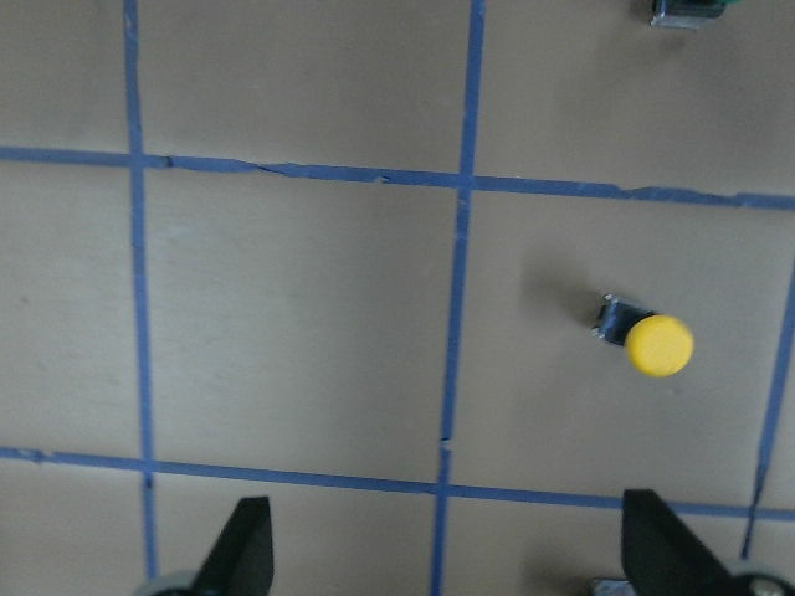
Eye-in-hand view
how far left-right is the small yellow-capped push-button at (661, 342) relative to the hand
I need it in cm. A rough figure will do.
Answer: Something like 15 cm to the right.
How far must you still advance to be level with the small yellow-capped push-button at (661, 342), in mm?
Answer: 198 mm forward.
